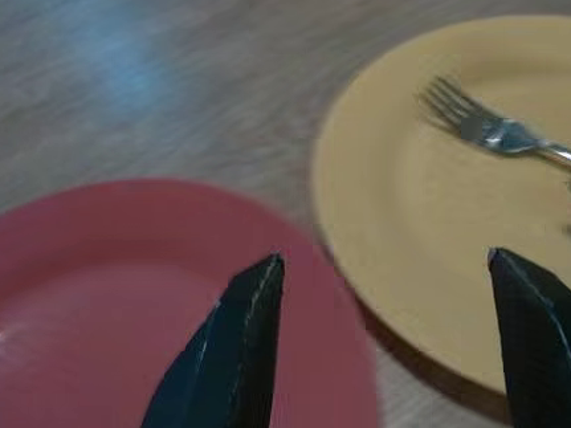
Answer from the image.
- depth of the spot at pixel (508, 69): 0.259 m
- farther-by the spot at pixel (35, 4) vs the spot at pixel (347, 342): 0.208 m
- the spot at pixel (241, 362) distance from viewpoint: 0.076 m
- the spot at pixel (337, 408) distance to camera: 0.168 m
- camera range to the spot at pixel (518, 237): 0.209 m
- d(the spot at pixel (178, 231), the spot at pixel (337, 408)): 0.101 m
